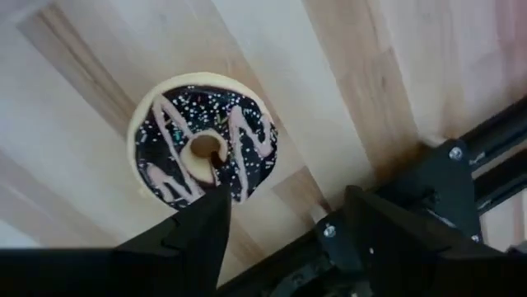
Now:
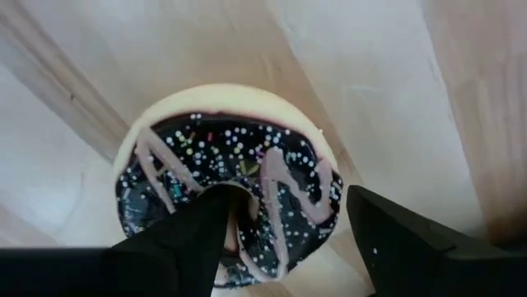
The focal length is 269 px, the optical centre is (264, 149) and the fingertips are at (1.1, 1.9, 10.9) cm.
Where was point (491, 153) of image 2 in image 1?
[367, 119]
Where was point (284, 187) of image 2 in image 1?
[243, 131]
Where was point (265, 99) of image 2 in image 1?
[228, 79]
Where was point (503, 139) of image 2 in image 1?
[372, 110]
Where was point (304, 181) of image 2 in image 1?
[254, 127]
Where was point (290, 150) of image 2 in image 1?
[245, 107]
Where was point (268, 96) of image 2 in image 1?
[229, 81]
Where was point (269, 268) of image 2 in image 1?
[236, 193]
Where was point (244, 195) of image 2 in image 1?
[215, 146]
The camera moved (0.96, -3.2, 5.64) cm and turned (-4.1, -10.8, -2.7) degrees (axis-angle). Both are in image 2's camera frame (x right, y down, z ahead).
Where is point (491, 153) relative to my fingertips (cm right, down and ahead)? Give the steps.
Same point in image 1: (367, 119)
Lens distortion: small
Without the rotation = (367, 119) rotated by (4.1, 10.8, 2.7) degrees = (434, 102)
Disparity in x = 434 - 491 = -57 px
Pixels from centre = 434 - 264 = 170 px
Depth = (focal length * move right - pixels from centre * move ahead) / disparity = (269 * 0.96 - 170 * 5.64) / (-57) = (258.24 - 958.8) / (-57) = -700.56 / (-57) = 12.3 cm
Right of the camera = (x - centre x) * depth / focal length = (491 - 264) * 12.3 / 269 = 10.4 cm
Down from the camera = (y - centre y) * depth / focal length = (153 - 149) * 12.3 / 269 = 0.2 cm
From the fingertips = (right, down, depth) - fingertips = (10.4, 0.2, 12.3) - (1.1, 1.9, 10.9) = (9.3, -1.7, 1.4) cm
Between the fingers? no
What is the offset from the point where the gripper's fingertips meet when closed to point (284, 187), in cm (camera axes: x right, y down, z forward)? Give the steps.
Same point in image 1: (243, 131)
Lens distortion: small
Without the rotation = (243, 131) rotated by (4.1, 10.8, 2.7) degrees = (295, 112)
Disparity in y = 112 - 187 = -75 px
Pixels from centre = 112 - 149 = -37 px
Depth = (focal length * move down - pixels from centre * move ahead) / disparity = (269 * (-3.2) - (-37) * 5.64) / (-75) = (-860.8 - (-208.68)) / (-75) = -652.12 / (-75) = 8.7 cm
Right of the camera = (x - centre x) * depth / focal length = (284 - 264) * 8.7 / 269 = 0.6 cm
Down from the camera = (y - centre y) * depth / focal length = (187 - 149) * 8.7 / 269 = 1.2 cm
From the fingertips = (right, down, depth) - fingertips = (0.6, 1.2, 8.7) - (1.1, 1.9, 10.9) = (-0.5, -0.7, -2.2) cm
Between the fingers? maybe
